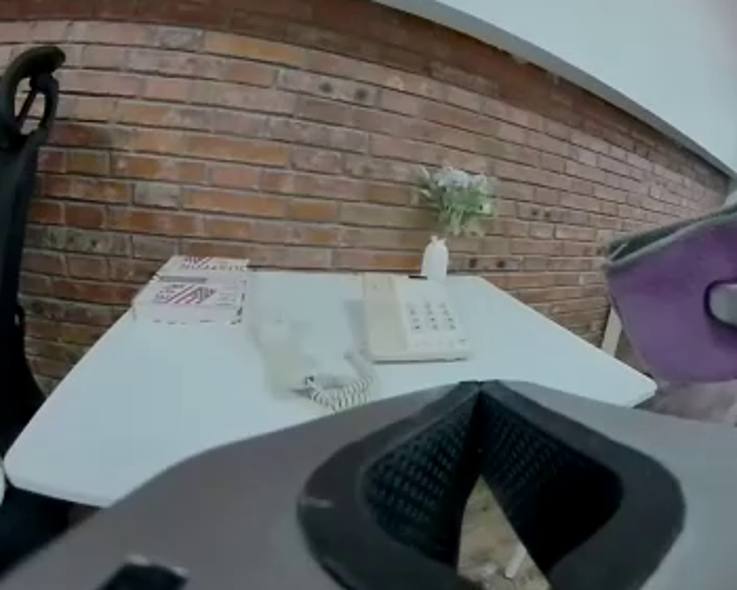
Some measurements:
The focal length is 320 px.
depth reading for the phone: 522 mm
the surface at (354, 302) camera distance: 678 mm
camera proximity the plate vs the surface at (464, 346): no plate in this image
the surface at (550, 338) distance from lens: 545 mm
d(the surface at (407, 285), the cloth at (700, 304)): 490 mm
